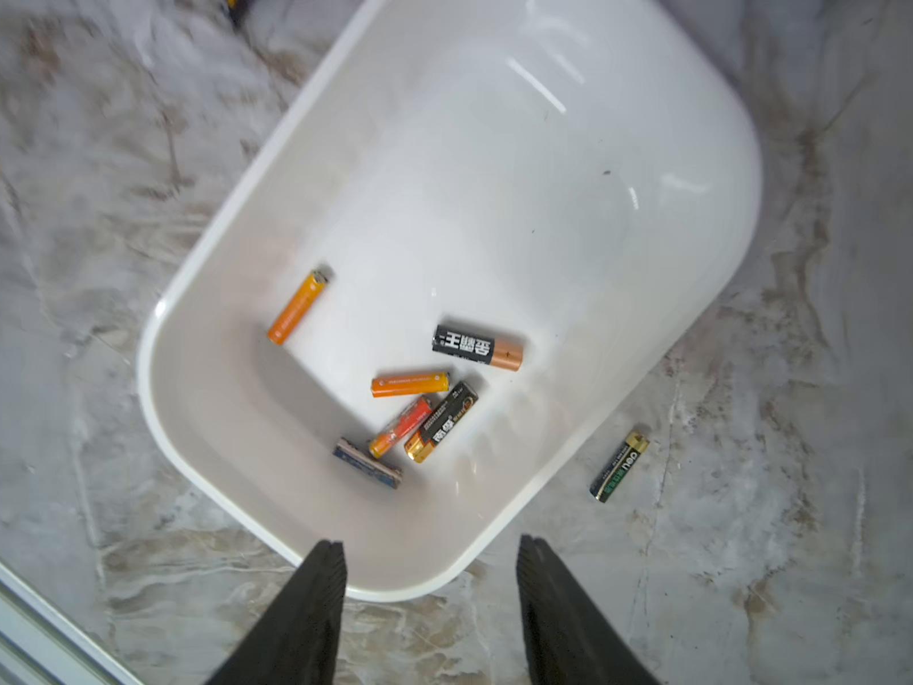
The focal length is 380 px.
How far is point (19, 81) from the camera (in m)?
0.202
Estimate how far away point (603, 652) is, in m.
0.060
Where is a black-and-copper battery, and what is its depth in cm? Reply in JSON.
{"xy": [461, 398], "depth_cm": 21.1}
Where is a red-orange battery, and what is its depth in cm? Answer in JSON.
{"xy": [415, 412], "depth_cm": 21.6}
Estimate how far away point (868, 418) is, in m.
0.223
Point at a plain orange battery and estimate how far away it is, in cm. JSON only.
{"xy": [389, 386], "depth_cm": 21.4}
